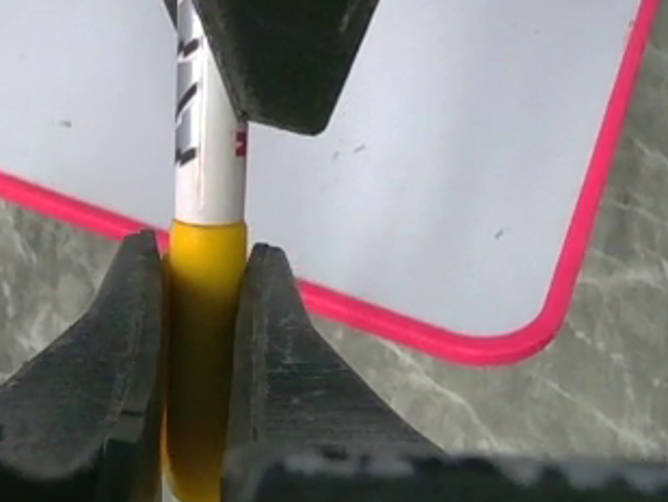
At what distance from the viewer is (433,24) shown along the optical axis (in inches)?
13.60

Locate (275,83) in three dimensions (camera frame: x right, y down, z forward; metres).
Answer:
(-0.008, -0.022, 0.119)

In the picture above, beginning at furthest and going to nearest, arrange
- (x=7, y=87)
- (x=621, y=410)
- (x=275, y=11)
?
(x=621, y=410), (x=7, y=87), (x=275, y=11)

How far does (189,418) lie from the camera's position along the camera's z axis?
127mm

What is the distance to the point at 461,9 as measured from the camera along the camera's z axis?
35.3cm

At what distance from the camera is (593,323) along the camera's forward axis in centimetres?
40.8

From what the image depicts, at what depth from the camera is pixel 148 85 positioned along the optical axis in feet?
1.01

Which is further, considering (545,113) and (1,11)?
(1,11)

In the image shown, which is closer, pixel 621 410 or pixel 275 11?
pixel 275 11

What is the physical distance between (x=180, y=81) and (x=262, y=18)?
0.01 metres

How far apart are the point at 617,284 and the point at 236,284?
0.31 meters

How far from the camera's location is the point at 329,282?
0.832 feet

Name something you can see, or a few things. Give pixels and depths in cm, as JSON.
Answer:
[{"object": "yellow cap", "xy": [204, 355], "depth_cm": 12.6}]

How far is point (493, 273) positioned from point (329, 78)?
0.483 ft

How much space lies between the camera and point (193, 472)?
0.419ft

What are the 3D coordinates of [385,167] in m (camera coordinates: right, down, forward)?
(0.015, -0.026, 0.287)

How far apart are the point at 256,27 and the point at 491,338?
14.6cm

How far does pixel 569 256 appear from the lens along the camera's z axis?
10.42 inches
